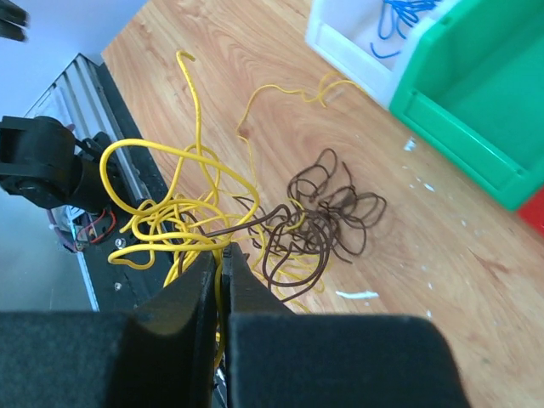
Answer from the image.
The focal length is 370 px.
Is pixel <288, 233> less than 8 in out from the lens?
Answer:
No.
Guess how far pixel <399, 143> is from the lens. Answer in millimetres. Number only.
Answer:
333
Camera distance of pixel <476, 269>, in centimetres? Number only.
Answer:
28.3
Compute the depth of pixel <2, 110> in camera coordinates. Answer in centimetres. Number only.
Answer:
62.2
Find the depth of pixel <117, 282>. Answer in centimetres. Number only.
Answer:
42.9
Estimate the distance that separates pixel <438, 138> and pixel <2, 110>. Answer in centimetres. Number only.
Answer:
71.4
